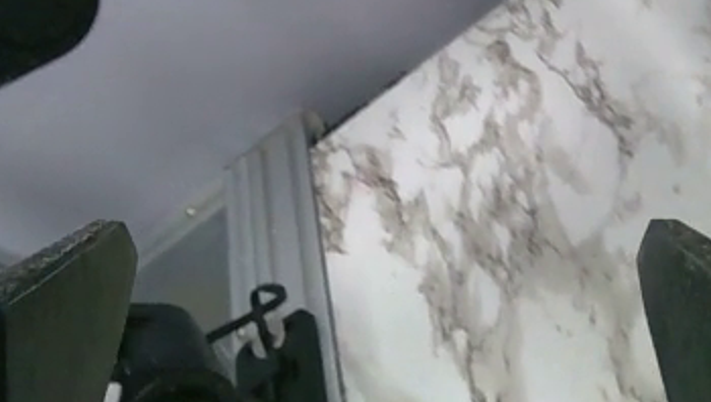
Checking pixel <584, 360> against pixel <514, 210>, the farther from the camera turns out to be pixel <514, 210>.
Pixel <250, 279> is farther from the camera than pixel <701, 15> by 7.4 inches.
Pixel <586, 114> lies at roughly 20.5 inches from the camera.
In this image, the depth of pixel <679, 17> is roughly 19.7 inches.
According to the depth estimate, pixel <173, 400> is 18.3 inches from the camera.
